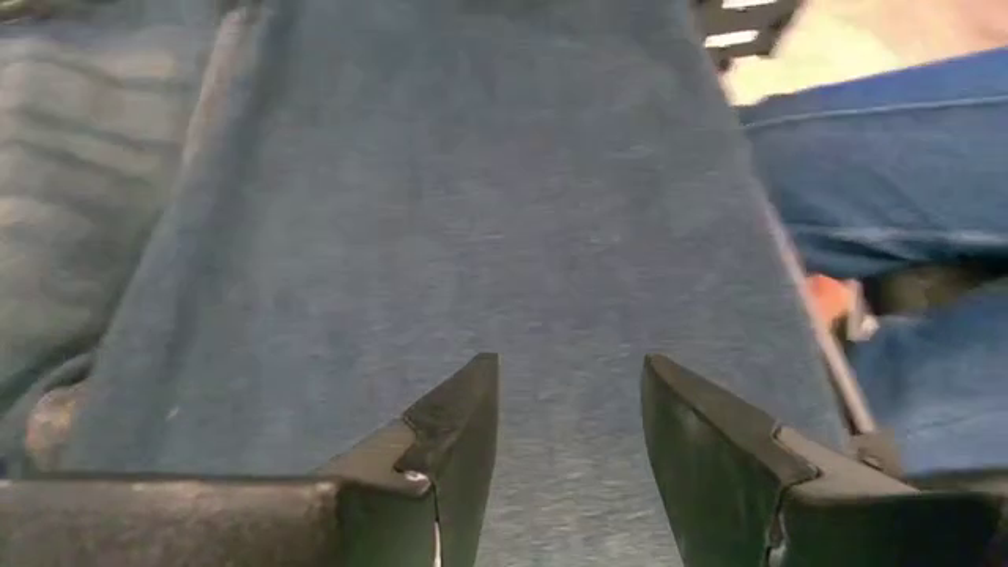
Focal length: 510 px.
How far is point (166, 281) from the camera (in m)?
0.19
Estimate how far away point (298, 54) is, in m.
0.23
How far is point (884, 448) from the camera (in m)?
0.20
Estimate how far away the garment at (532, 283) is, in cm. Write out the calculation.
True span ~ 23.2 cm
Edges: (129, 283), (796, 283)
Span in the image = 796 - 129 = 667 px
Depth = focal length * true span / span in the image = 510 * 23.2 / 667 = 17.7 cm
